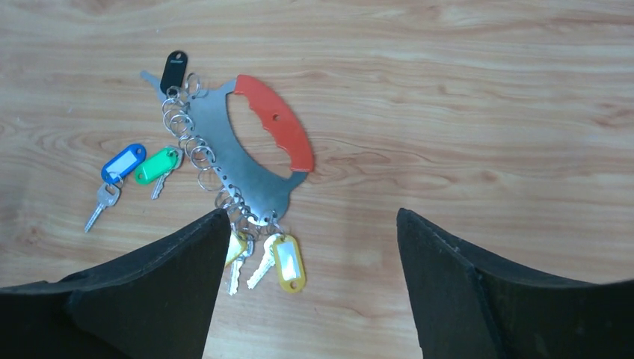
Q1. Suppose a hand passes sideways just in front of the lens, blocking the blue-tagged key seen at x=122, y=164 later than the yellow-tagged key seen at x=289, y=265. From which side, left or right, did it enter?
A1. Right

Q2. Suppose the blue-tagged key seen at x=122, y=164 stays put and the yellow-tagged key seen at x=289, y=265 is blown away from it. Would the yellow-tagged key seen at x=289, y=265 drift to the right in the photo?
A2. Yes

